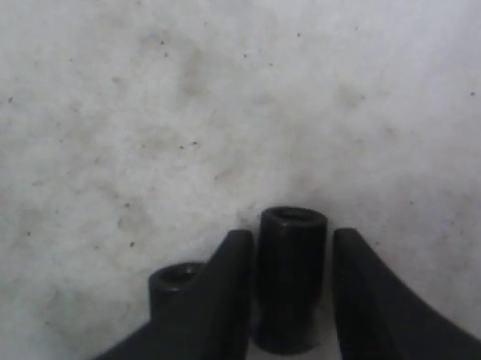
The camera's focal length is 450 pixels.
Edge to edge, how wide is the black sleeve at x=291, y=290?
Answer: 1.7 cm.
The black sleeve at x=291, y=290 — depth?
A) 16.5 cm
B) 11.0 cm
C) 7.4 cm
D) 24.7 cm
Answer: B) 11.0 cm
